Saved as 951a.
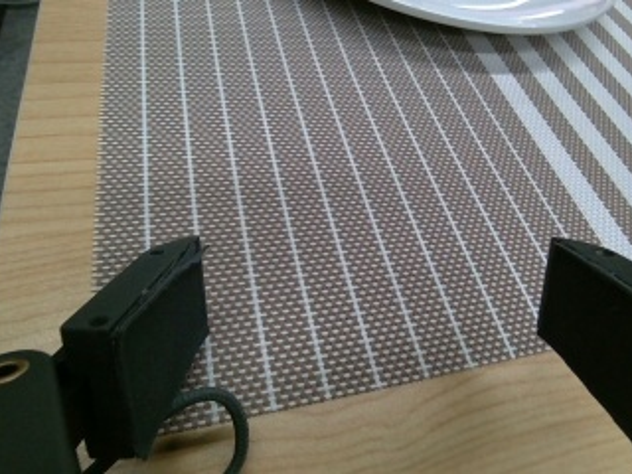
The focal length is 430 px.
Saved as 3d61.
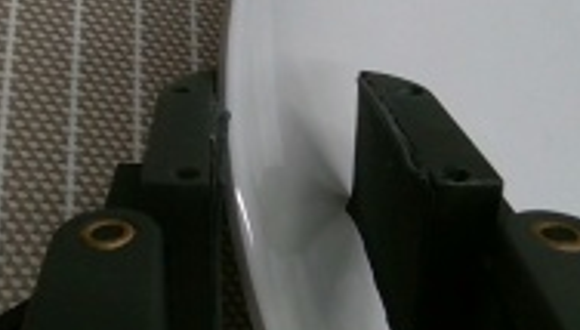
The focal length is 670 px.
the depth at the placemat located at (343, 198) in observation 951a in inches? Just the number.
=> 5.3
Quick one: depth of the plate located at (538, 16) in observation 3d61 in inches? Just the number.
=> 7.2
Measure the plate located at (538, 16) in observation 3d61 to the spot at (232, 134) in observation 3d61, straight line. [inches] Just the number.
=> 4.9
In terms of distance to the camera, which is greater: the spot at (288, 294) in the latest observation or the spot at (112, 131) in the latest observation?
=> spot at (112, 131) in the latest observation
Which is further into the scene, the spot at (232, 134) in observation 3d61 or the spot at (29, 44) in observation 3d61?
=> spot at (29, 44) in observation 3d61
